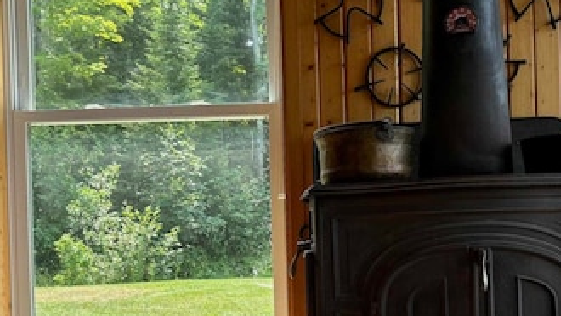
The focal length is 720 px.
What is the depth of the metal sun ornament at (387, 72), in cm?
249.4
